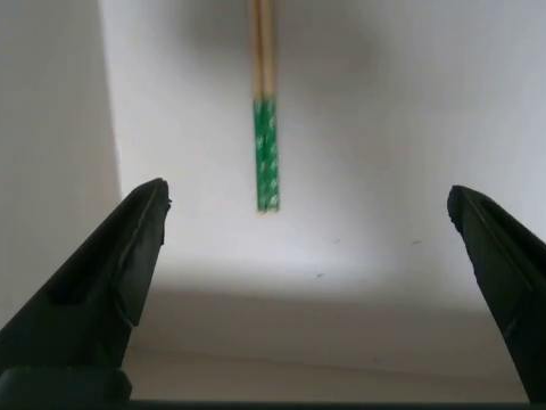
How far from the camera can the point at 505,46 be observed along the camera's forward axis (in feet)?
0.688

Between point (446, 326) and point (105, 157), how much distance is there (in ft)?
0.854

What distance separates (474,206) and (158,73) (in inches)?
8.30

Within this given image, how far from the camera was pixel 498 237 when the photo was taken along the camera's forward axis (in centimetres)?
9.4

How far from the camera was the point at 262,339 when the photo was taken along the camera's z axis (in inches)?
11.13

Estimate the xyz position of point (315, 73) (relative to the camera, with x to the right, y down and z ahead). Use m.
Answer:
(0.027, -0.082, 0.230)

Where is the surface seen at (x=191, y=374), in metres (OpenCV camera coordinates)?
(-0.060, 0.124, 0.274)

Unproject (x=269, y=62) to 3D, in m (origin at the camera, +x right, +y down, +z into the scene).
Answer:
(-0.002, -0.089, 0.232)

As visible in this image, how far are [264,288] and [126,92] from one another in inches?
6.51

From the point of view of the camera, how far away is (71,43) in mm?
209

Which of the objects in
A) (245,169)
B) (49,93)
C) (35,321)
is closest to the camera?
(35,321)

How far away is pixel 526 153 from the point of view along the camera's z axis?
22.2 centimetres

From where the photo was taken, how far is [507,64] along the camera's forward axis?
21.2 cm

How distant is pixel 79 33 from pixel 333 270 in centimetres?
21.6

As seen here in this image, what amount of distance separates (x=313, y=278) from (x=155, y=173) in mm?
134

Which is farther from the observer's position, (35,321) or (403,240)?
(403,240)

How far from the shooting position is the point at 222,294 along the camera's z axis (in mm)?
279

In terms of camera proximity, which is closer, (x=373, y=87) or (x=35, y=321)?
(x=35, y=321)

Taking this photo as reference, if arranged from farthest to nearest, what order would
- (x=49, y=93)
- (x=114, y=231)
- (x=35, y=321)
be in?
(x=49, y=93), (x=114, y=231), (x=35, y=321)

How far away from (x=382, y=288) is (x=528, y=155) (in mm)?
125

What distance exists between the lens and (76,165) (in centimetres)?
21.9

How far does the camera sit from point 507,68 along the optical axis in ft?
0.697

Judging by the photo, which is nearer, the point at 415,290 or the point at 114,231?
the point at 114,231
